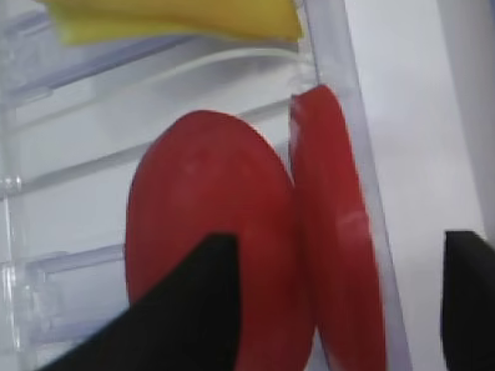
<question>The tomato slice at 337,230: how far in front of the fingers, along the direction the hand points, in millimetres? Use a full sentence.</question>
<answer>The remaining forward travel before the fingers are even with the tomato slice at 337,230 is 13 mm.</answer>
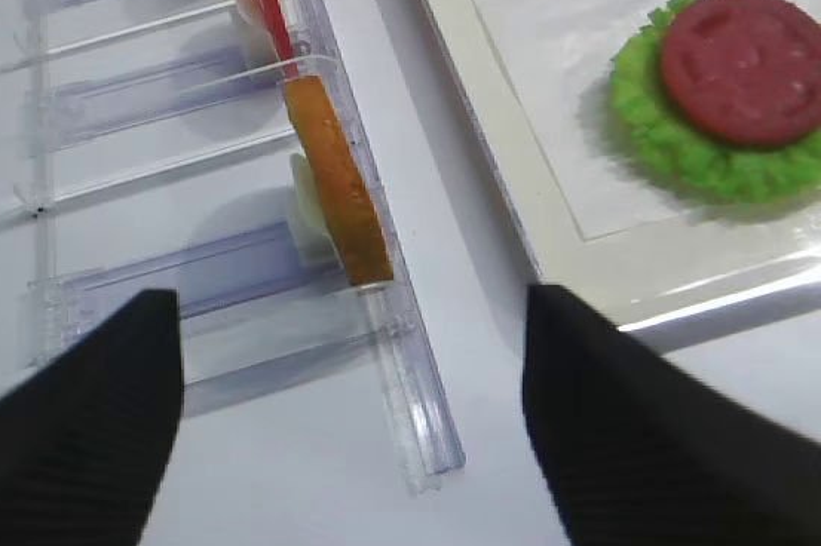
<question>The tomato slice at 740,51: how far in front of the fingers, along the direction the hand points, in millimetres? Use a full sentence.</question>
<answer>The remaining forward travel before the fingers are even with the tomato slice at 740,51 is 246 mm.</answer>
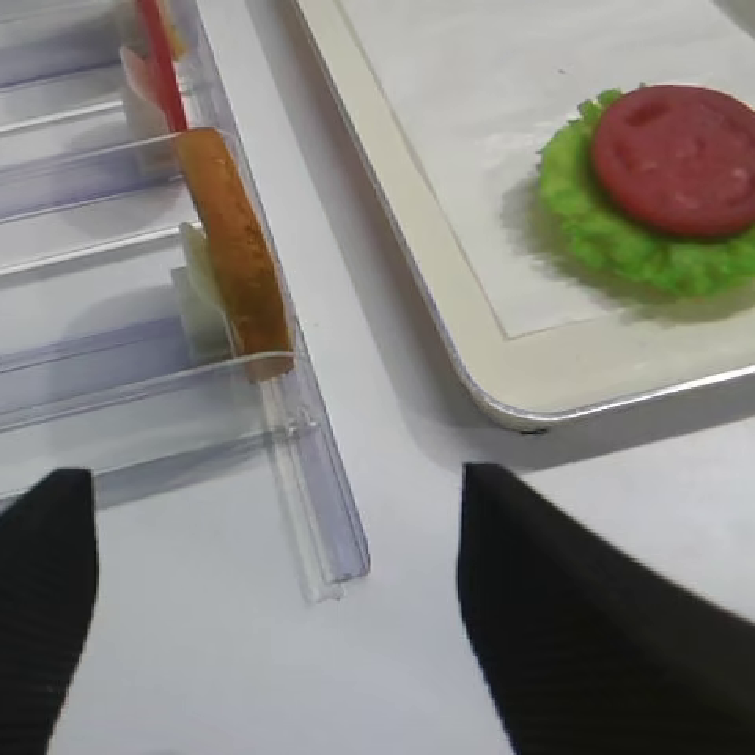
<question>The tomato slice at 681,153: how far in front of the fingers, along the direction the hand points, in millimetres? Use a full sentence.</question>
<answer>The remaining forward travel before the fingers are even with the tomato slice at 681,153 is 243 mm.</answer>
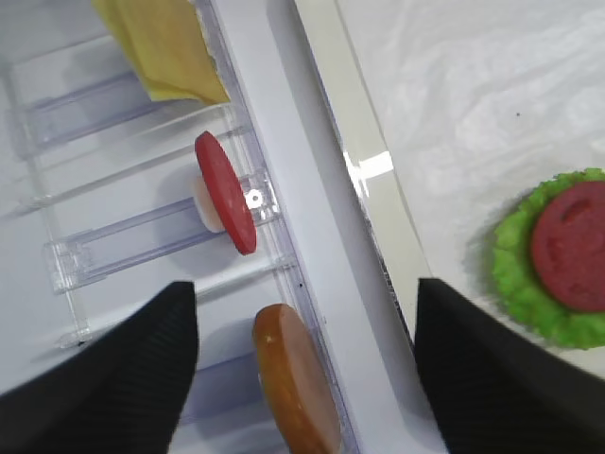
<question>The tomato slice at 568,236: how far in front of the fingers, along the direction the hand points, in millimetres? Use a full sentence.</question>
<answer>The remaining forward travel before the fingers are even with the tomato slice at 568,236 is 167 mm.</answer>
